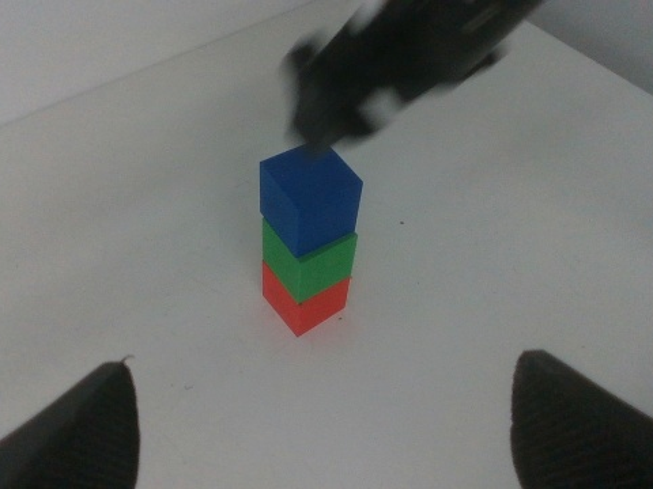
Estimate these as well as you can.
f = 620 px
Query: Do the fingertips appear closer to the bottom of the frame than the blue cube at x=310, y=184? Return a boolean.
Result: True.
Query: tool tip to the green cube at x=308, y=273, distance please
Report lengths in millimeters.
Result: The gap is 319 mm.
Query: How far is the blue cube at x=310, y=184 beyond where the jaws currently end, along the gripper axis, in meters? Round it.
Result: It's 0.29 m.
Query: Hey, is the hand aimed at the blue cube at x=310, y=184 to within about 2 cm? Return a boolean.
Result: False
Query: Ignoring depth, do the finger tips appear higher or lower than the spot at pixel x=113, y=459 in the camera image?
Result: In the camera image, the finger tips appear higher than the spot at pixel x=113, y=459.
